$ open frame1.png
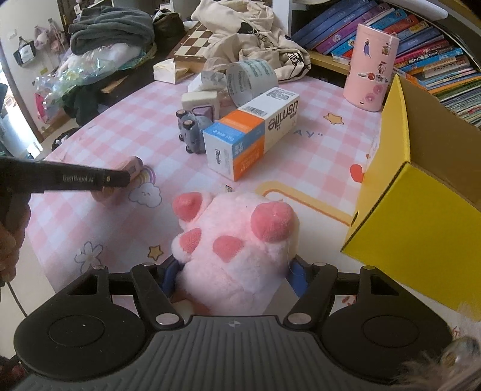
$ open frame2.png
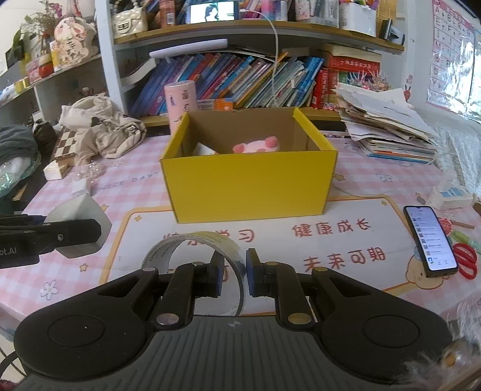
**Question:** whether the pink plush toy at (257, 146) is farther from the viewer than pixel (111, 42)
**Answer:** No.

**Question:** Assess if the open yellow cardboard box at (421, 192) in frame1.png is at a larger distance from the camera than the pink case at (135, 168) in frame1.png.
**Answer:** No.

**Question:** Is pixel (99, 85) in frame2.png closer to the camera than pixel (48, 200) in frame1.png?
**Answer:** No.

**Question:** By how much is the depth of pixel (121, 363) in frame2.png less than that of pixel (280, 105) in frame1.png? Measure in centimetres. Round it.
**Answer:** 22

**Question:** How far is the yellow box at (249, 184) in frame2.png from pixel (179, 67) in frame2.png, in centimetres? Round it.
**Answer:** 53

